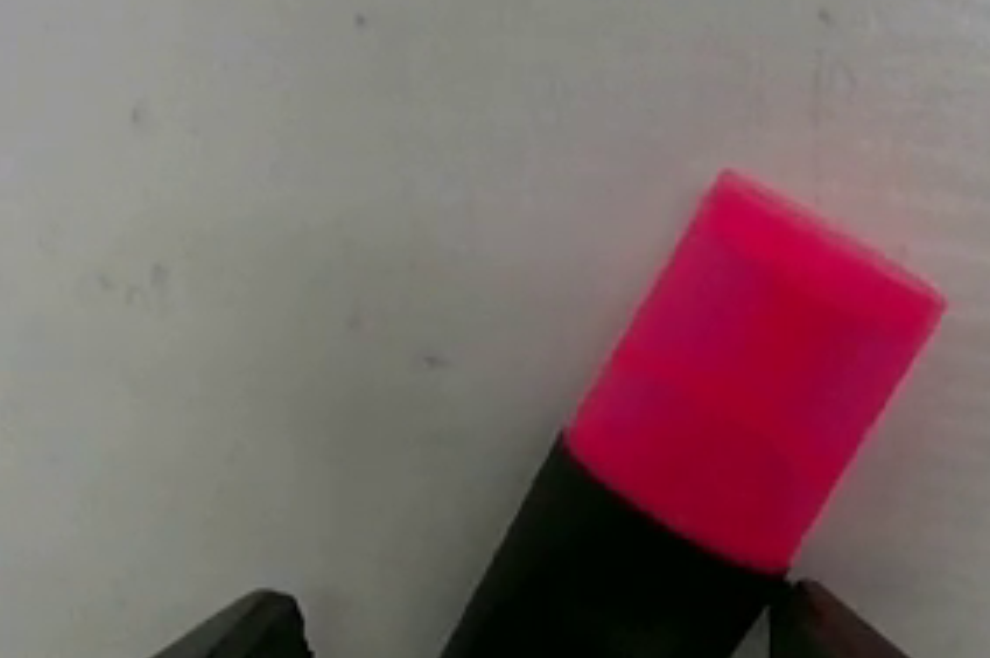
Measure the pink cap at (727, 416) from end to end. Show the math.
Physical size ≈ 3.3 cm
Opposite edges: (664, 524), (837, 232)
Size in the image = √((837 - 664)² + (524 - 232)²) = 339 px
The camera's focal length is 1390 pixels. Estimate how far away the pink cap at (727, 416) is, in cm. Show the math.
Depth = focal length × physical size / size in the image = 1390 × 3.3 / 339 = 13.5 cm
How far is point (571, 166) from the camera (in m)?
0.15
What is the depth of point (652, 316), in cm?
14.0
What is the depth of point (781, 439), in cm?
13.4
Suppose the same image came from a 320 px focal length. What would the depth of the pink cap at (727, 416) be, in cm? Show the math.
Depth = focal length × physical size / size in the image = 320 × 3.3 / 339 = 3.1 cm
